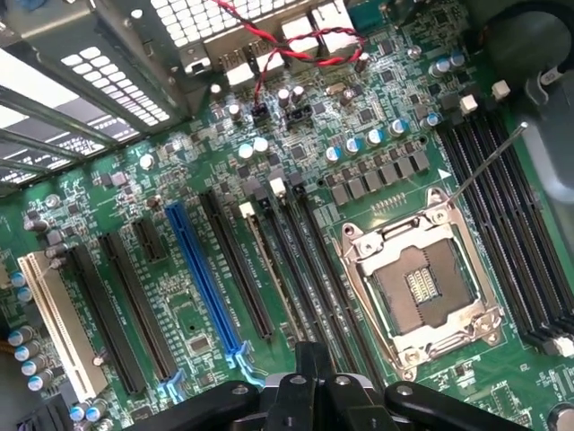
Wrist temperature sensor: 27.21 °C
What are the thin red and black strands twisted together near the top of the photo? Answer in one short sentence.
They are a twisted pair of electrical wires.
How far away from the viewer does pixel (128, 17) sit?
Its depth is about 12.8 centimetres.
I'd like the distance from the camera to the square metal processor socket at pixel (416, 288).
Looks like 21.1 centimetres.
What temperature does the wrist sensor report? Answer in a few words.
27.21 °C
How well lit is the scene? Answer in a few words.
Fairly bright and clear
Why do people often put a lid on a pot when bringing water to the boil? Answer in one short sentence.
A lid traps heat so the water boils faster.
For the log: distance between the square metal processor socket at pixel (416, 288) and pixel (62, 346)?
Roughly 20.2 centimetres in a straight line.
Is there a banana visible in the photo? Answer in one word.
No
